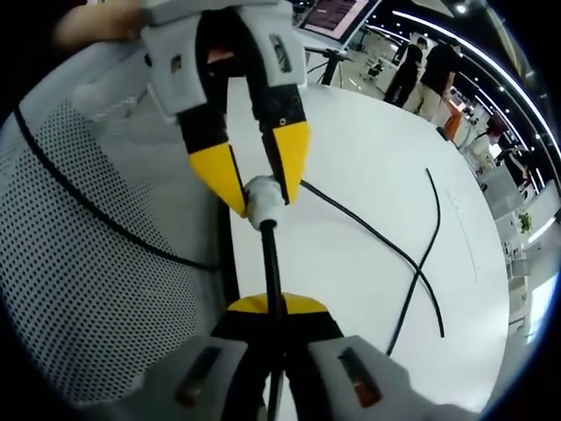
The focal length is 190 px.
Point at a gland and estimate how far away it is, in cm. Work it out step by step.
Position in the image: (263, 198)
Edges: (246, 206), (281, 197)
Apparent size = sqrt((281 - 246)**2 + (206 - 197)**2) = 36 px
Physical size ~ 2.0 cm
Depth = focal length * physical size / apparent size = 190 * 2.0 / 36 = 10.6 cm
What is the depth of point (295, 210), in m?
0.243
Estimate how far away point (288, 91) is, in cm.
8.5
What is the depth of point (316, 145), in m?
0.318
